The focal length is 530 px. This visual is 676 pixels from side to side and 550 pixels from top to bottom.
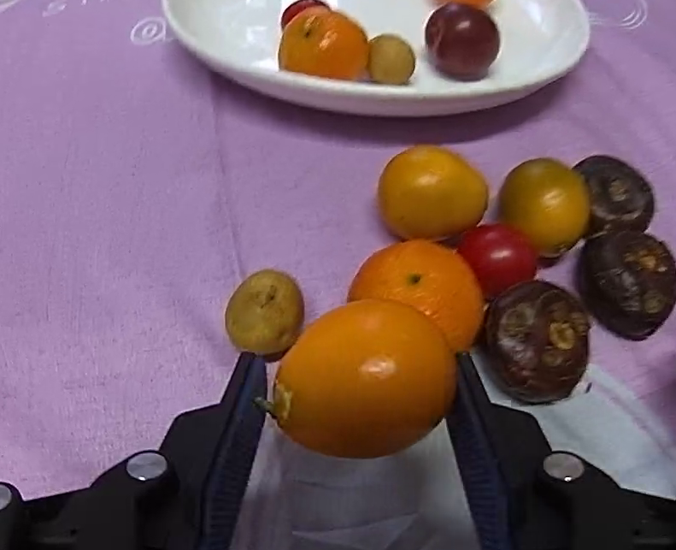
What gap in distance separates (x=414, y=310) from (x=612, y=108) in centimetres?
23.1

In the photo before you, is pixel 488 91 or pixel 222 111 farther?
pixel 222 111

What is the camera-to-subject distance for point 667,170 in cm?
23.7

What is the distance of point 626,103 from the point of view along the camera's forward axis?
0.264 meters

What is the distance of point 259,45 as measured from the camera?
275 millimetres

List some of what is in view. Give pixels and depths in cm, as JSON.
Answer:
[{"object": "oval plate", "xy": [541, 78], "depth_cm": 21.8}, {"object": "cloth", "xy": [20, 232], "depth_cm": 20.2}, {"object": "orange fruit", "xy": [366, 377], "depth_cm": 9.9}]

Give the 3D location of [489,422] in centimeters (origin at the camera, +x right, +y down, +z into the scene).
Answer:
(2.8, 2.7, 9.2)

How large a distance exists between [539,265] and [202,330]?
134mm

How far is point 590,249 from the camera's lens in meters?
0.187

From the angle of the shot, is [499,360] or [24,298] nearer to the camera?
[499,360]

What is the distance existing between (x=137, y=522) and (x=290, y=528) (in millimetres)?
92

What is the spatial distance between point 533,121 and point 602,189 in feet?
0.217

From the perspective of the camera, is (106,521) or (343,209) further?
(343,209)

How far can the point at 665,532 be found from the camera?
65mm

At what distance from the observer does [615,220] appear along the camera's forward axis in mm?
199

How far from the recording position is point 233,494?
8.6 cm

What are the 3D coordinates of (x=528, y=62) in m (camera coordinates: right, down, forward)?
(0.109, -0.121, 0.269)

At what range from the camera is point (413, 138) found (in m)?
0.241
